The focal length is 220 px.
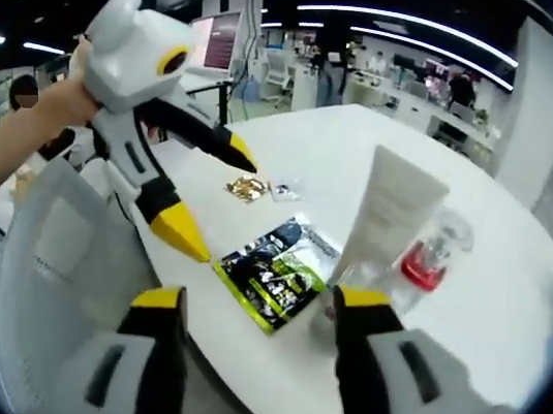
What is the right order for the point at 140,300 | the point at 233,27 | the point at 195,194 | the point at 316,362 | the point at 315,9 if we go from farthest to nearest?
the point at 315,9 → the point at 233,27 → the point at 195,194 → the point at 316,362 → the point at 140,300

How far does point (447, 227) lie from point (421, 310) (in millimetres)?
191

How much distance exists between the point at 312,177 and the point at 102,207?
15.20 inches

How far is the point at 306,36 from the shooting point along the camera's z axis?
3.608m

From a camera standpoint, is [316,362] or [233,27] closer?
[316,362]

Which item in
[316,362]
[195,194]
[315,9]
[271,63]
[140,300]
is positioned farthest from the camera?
[315,9]

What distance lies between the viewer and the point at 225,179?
1.332 ft

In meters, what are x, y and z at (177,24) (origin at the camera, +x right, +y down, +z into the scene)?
(-0.065, -0.123, 0.096)

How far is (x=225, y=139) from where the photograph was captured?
20.0 centimetres

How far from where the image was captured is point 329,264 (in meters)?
0.279

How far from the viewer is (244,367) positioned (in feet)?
0.566

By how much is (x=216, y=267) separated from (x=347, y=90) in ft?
9.477

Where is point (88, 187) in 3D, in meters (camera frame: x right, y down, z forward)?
(-0.259, -0.022, 0.216)

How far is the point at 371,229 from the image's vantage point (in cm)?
15.4

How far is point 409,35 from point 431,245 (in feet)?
17.834

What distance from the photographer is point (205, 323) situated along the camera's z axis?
203 millimetres

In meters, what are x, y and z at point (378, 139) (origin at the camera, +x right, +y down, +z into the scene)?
(0.356, -0.224, 0.665)

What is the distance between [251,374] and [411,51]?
5441 millimetres

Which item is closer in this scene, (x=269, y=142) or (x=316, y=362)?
(x=316, y=362)

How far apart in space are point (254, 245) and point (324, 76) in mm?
2539

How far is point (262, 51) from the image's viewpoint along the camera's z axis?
2.877 meters

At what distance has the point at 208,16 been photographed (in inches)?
21.09

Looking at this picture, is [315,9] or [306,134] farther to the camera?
[315,9]
